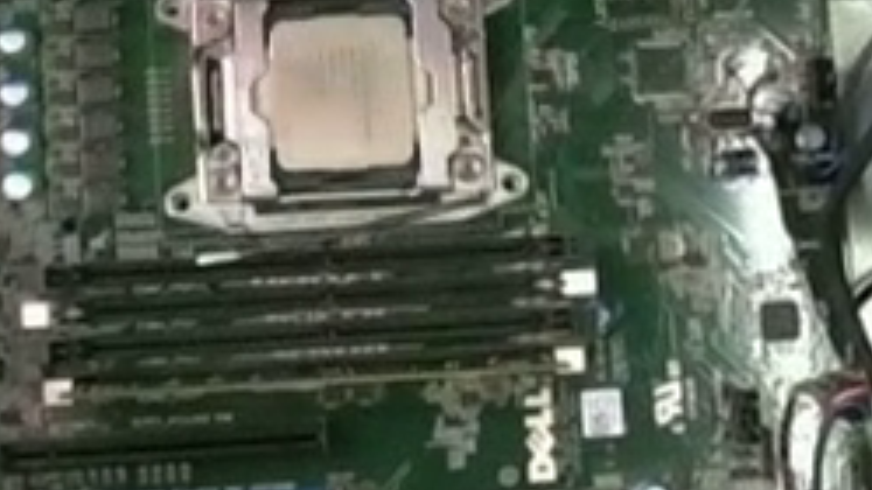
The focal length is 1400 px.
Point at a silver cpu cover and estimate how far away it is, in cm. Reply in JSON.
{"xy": [341, 110], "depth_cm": 39.0}
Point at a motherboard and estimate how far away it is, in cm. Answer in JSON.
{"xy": [302, 222], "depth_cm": 39.4}
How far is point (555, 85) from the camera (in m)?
0.400
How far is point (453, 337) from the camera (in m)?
0.391
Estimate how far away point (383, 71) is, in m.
0.391
